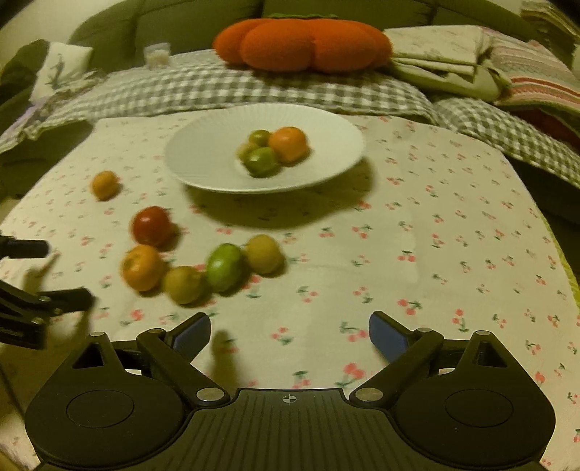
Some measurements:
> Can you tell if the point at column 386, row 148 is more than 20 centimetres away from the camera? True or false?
true
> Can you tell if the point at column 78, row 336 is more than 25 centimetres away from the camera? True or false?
false
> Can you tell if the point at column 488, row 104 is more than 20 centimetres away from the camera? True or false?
true
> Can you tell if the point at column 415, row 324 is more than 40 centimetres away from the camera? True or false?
false
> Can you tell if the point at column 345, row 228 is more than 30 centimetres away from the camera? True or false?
false
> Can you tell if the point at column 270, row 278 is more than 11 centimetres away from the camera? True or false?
true
